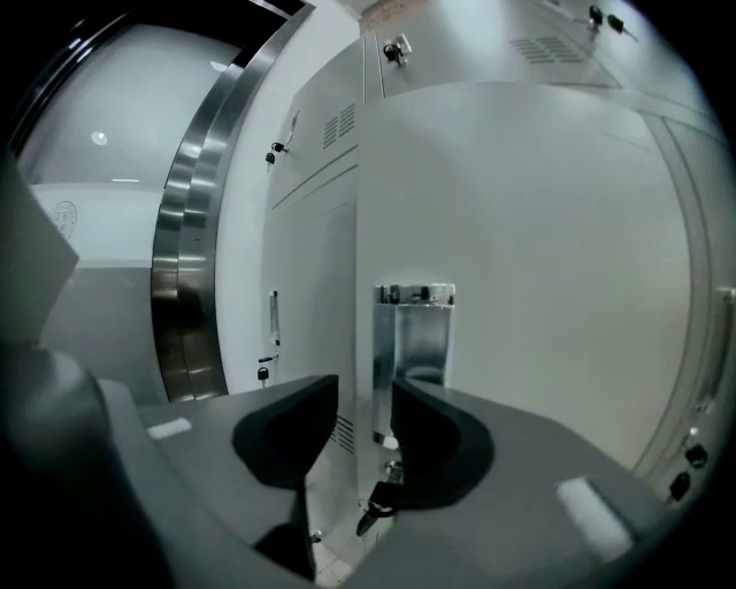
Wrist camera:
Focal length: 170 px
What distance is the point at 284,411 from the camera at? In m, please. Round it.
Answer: 0.05 m
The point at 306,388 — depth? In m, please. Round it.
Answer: 0.07 m
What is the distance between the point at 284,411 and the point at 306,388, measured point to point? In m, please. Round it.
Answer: 0.02 m
